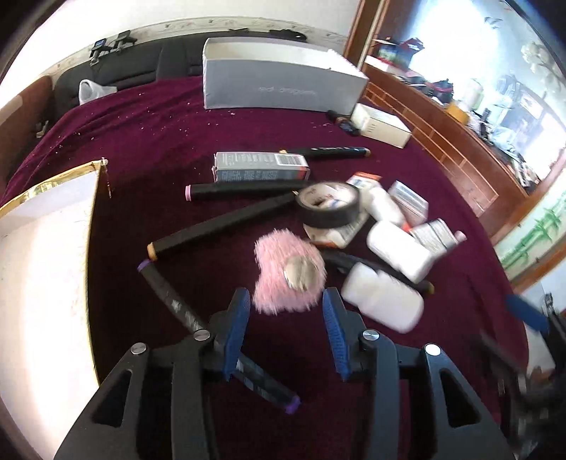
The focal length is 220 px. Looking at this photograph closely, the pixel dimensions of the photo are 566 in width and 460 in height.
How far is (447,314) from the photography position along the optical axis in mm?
184

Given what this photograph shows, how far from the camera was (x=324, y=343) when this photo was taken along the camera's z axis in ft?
0.50

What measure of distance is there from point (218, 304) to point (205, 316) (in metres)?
0.01

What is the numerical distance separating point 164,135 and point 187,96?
0.489ft

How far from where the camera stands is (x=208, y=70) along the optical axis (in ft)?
0.78

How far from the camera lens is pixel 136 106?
11.70 inches

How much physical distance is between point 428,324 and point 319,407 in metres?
0.14

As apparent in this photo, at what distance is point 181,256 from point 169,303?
1.88 inches

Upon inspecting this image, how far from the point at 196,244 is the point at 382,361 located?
163mm

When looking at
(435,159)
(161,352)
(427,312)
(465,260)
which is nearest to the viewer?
(161,352)

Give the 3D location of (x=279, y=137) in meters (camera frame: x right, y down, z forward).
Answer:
(-0.005, -0.151, 0.292)

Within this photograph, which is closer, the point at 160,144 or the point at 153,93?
the point at 160,144

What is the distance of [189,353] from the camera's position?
6.4cm

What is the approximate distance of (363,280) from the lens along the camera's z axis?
157 millimetres

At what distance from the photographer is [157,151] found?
23.3 cm

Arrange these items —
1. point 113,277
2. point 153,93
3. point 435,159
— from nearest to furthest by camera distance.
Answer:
1. point 113,277
2. point 153,93
3. point 435,159

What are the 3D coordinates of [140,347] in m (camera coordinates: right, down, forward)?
(-0.054, 0.040, 0.063)

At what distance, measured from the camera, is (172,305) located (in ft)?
0.43

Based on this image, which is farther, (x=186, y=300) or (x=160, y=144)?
(x=160, y=144)

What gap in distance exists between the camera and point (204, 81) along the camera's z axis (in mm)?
259

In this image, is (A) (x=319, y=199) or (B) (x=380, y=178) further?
(B) (x=380, y=178)

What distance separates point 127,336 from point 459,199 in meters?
0.54

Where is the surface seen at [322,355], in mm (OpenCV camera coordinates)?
(30, 85, 148)
